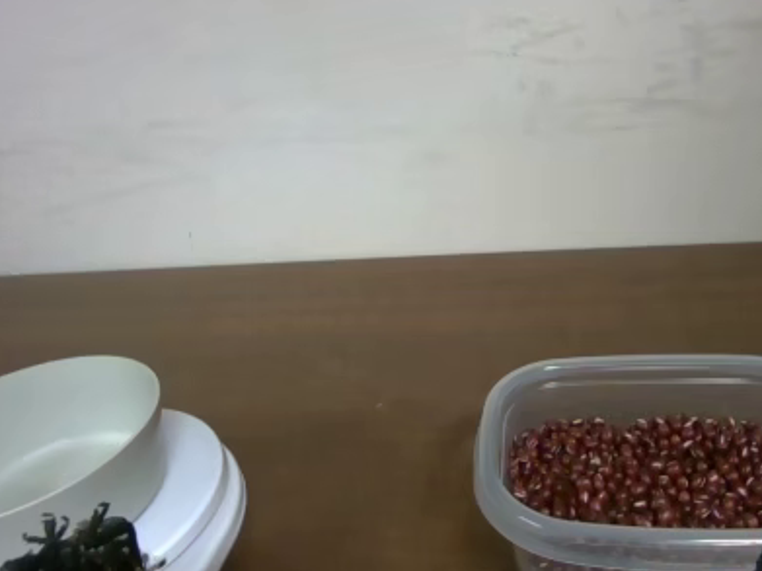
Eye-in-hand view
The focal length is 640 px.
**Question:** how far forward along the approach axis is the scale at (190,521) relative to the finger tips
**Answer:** 6.1 in.

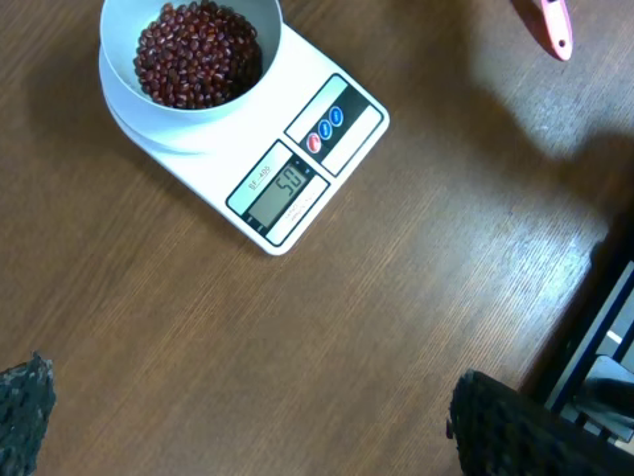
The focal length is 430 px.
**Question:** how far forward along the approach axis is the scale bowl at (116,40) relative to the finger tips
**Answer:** 9.9 in.

